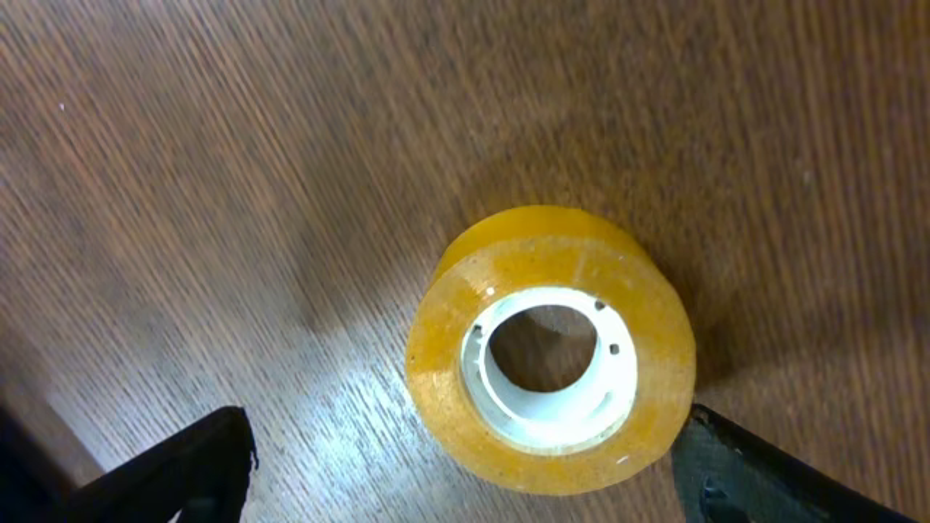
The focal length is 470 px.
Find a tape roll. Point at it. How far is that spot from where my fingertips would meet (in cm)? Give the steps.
Where the fingertips would meet: at (462, 429), depth ~ 9.5 cm
Tape roll: at (560, 442), depth ~ 9.3 cm
Forward = object depth - fingertip depth = 9.3 - 9.5 = -0.2 cm
Right of the fingertips ~ 1.9 cm
Down from the fingertips ~ 0.2 cm
Distance = sqrt(forward**2 + right**2 + down**2) = sqrt((-0.2)**2 + 1.9**2 + 0.2**2) = 1.9 cm
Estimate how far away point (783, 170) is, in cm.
8.7
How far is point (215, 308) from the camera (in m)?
0.11
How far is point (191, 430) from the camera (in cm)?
8.0
